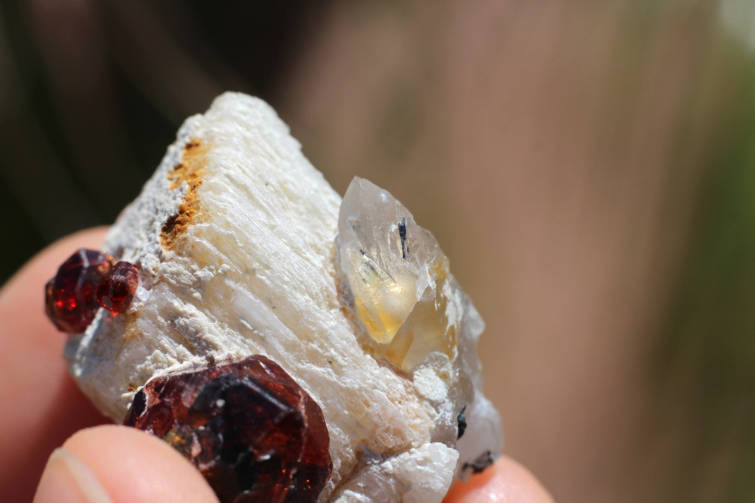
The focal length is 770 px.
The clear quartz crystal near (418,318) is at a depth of 70 mm.
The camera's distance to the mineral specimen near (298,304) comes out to 67 mm.
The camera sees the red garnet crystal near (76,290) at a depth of 72 mm.
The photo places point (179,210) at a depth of 66 mm.
